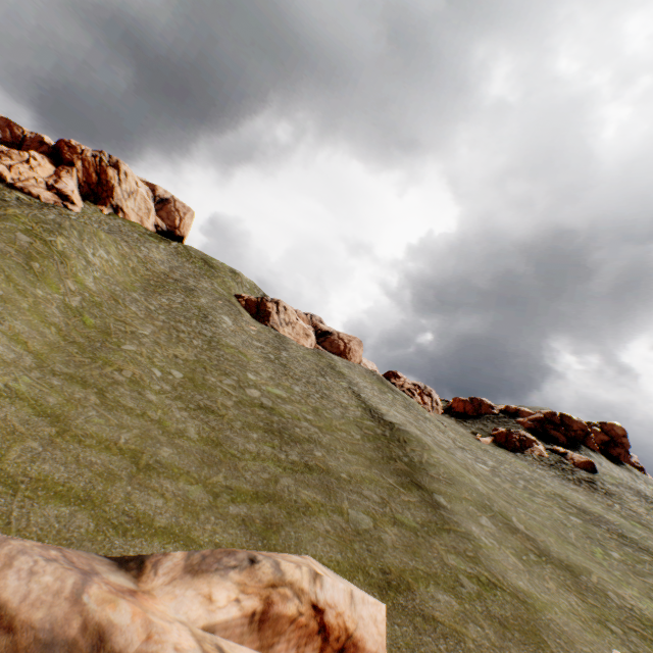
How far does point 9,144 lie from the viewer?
55.4 metres

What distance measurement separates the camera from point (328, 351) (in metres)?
57.0

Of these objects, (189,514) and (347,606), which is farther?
(189,514)

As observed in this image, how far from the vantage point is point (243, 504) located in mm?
13008

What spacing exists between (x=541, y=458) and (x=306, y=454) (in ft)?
135

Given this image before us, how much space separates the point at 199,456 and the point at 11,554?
10670 mm

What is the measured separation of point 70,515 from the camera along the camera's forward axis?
9039 millimetres

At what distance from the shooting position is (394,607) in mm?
10516

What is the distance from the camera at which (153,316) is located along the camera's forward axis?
29656 millimetres

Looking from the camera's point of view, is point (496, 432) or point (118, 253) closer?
point (118, 253)

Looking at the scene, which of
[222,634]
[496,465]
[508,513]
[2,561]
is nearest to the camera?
[2,561]

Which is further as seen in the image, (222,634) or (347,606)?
(347,606)

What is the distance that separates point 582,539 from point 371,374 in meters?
31.1

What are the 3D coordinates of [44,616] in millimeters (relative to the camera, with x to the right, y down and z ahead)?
(-3686, 3792, 4266)

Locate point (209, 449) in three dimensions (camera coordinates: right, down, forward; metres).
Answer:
(-5.68, 5.97, 15.87)

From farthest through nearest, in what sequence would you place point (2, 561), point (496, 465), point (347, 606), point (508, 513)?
point (496, 465)
point (508, 513)
point (347, 606)
point (2, 561)

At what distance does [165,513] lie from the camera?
35.5 ft

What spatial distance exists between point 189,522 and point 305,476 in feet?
22.2

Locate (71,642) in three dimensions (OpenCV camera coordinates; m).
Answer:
(-3.31, 4.11, 4.25)

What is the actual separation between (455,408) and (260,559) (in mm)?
63289

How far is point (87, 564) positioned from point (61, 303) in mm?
20344

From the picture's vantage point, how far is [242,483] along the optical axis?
47.0ft

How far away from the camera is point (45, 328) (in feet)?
57.0
